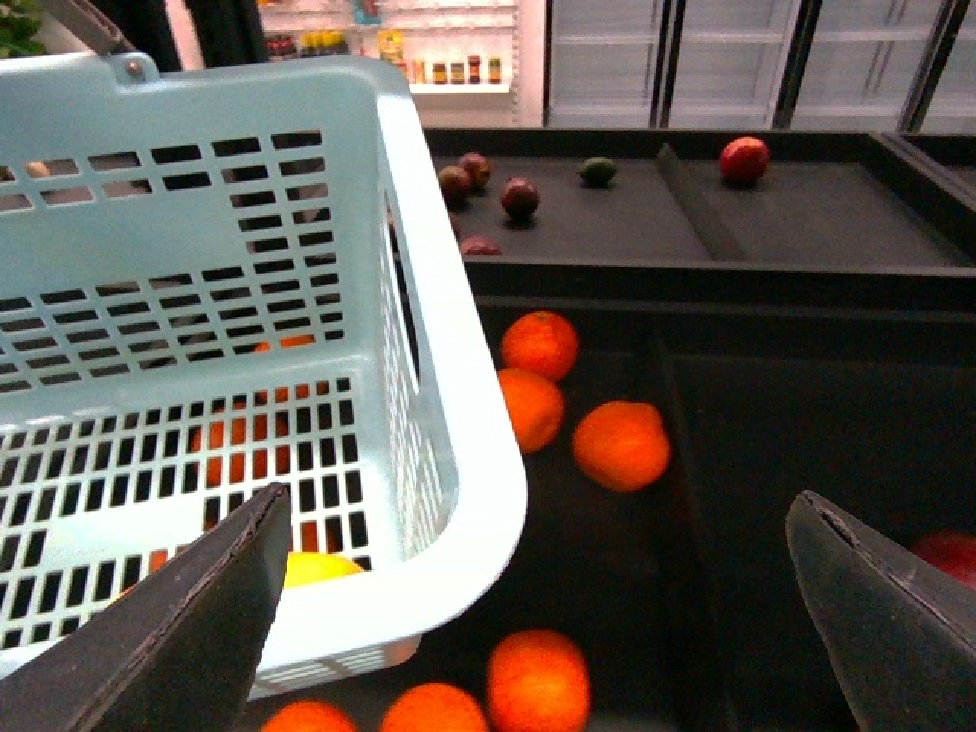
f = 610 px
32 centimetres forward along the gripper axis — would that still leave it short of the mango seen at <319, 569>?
No

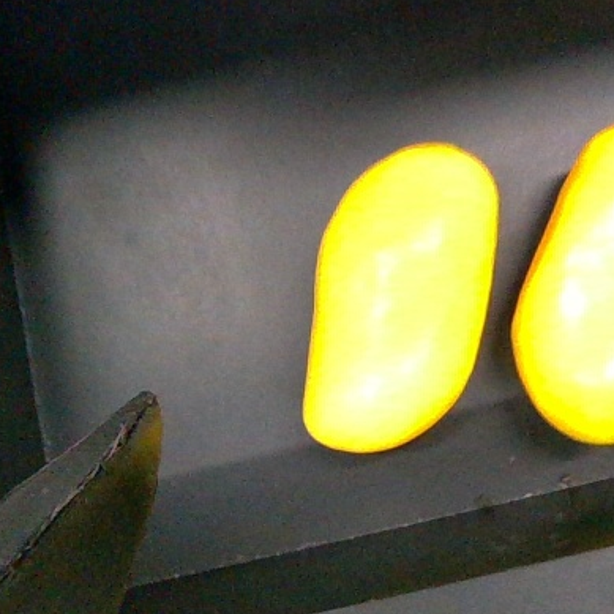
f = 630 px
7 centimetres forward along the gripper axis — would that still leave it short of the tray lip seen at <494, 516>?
No

